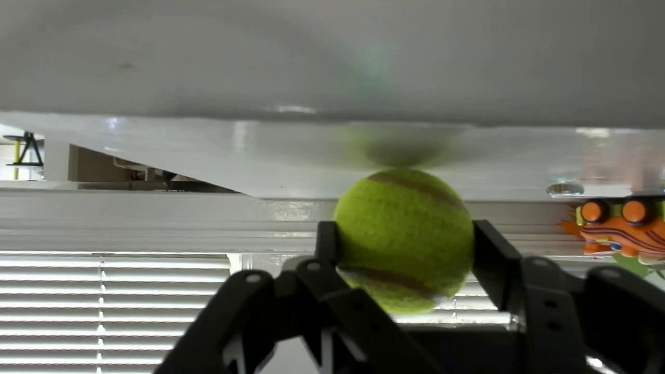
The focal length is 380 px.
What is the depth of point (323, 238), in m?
0.144
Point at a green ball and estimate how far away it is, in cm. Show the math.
Position in the image: (402, 244)
Edges: (397, 169), (413, 313)
Size in the image = sqrt((413 - 397)**2 + (313 - 169)**2) = 145 px
Physical size ~ 5.6 cm
Distance = focal length * physical size / size in the image = 380 * 5.6 / 145 = 14.7 cm
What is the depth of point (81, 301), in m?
0.528
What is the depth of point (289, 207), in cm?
52.4
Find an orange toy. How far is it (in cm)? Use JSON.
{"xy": [624, 229], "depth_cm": 39.7}
